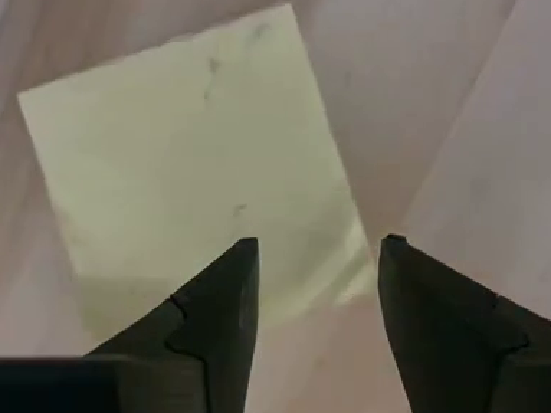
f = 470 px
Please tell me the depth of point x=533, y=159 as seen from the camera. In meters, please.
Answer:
0.132
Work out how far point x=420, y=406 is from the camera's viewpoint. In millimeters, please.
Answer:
84
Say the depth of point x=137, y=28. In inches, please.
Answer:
5.0
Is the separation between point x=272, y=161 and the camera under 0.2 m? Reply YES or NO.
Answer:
YES
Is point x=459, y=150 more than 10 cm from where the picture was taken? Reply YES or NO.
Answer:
YES
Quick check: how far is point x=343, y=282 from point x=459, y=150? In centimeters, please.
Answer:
5.0
